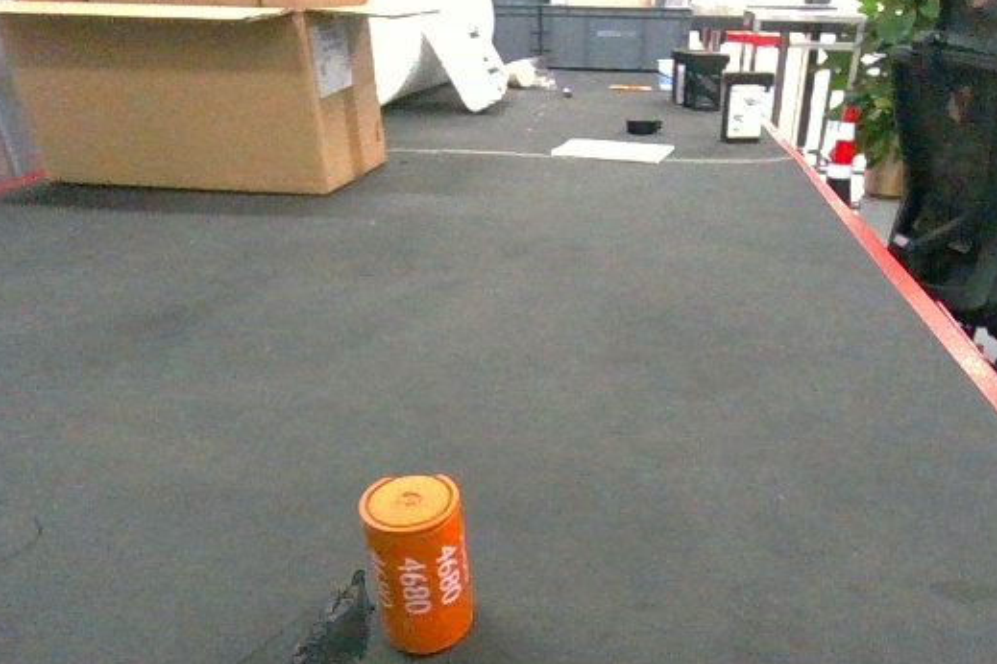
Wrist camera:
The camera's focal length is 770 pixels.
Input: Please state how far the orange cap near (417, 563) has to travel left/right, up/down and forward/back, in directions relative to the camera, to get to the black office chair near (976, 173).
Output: right by 98.5 centimeters; up by 68.1 centimeters; forward by 144.6 centimeters
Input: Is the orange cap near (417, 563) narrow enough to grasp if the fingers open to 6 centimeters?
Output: yes
